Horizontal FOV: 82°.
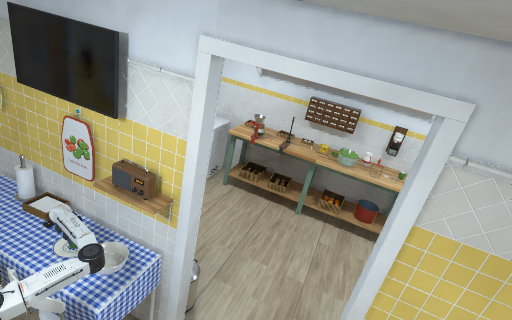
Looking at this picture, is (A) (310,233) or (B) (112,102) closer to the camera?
(B) (112,102)

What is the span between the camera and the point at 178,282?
76.46 inches

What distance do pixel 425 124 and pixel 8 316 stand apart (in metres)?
4.068

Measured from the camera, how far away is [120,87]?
1621 mm

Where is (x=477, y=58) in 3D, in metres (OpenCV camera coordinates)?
(0.754, -0.345, 0.999)

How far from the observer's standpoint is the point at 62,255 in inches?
68.43

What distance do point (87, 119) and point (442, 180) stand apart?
75.16 inches

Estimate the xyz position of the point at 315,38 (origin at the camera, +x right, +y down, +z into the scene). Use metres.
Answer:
(0.237, -0.484, 1.170)

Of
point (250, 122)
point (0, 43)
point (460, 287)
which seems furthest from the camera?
point (250, 122)

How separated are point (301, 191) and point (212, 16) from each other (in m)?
3.274

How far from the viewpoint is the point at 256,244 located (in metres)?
3.331

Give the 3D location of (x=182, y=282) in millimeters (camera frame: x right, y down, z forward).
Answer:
(-497, 829, 1985)

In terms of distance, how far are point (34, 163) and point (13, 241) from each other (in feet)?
2.022

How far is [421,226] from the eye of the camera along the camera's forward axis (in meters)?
1.244

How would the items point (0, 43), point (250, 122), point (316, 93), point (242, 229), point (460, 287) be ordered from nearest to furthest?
point (460, 287) < point (0, 43) < point (242, 229) < point (316, 93) < point (250, 122)

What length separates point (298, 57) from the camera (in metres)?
1.217

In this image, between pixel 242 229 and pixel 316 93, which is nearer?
pixel 242 229

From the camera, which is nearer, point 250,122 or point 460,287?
point 460,287

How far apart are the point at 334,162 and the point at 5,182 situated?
3.249 metres

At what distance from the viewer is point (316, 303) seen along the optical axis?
275.9cm

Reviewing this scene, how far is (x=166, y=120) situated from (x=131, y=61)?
34.5cm

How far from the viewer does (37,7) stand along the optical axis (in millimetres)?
1666

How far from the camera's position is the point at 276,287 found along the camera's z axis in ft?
9.294
